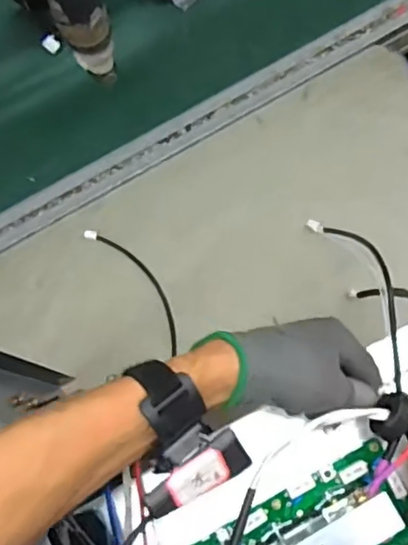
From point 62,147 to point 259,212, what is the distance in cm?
25.8

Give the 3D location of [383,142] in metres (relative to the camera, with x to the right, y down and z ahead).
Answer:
(0.212, -0.153, 0.700)

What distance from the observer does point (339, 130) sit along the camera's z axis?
2.333ft

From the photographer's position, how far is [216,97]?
75.9 cm

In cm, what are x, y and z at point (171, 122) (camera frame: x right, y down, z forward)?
(-4.0, -18.5, 75.6)

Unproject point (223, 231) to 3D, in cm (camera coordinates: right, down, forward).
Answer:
(2.3, -4.7, 69.8)

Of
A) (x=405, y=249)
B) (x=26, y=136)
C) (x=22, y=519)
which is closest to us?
(x=22, y=519)

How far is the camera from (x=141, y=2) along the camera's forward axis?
791 mm

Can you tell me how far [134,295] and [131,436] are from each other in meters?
0.340

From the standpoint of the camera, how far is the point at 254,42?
77.5cm

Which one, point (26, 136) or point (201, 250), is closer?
point (201, 250)

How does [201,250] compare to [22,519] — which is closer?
[22,519]

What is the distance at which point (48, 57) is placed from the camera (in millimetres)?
799

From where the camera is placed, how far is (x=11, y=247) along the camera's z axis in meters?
0.721

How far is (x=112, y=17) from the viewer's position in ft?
2.582

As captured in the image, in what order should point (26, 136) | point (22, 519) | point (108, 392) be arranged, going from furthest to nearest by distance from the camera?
point (26, 136), point (108, 392), point (22, 519)

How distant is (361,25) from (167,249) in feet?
1.250

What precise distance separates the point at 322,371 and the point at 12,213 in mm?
464

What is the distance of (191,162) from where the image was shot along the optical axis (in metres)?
0.717

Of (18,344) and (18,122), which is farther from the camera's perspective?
(18,122)

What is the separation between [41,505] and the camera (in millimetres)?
331

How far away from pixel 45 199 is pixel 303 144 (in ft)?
1.025

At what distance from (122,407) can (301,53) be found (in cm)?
56.3
